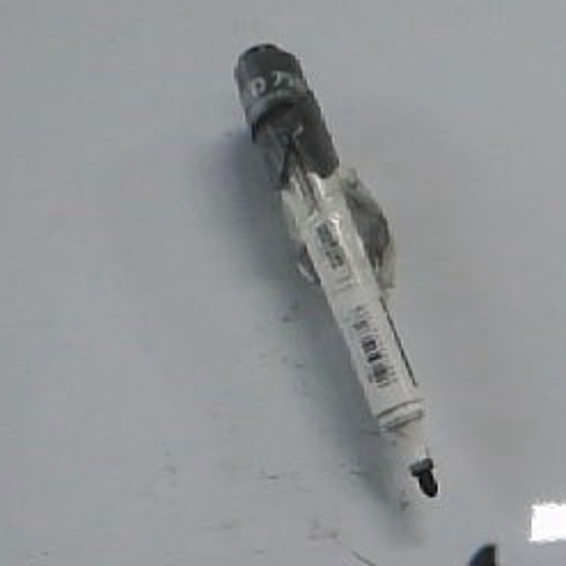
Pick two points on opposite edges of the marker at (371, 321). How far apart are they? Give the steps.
Physical size ≈ 13.9 cm
Edge pixels: (268, 44), (436, 493)
Size in the image = √((436 - 268)² + (493 - 44)²) = 479 px
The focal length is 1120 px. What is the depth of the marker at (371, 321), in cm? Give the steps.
Distance = focal length · physical size / size in the image = 1120 · 13.9 / 479 = 32.5 cm
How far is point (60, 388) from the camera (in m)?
0.339
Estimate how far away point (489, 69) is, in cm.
35.3
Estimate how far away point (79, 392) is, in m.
0.338
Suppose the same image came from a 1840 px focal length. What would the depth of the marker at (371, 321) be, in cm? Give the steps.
Distance = focal length · physical size / size in the image = 1840 · 13.9 / 479 = 53.4 cm
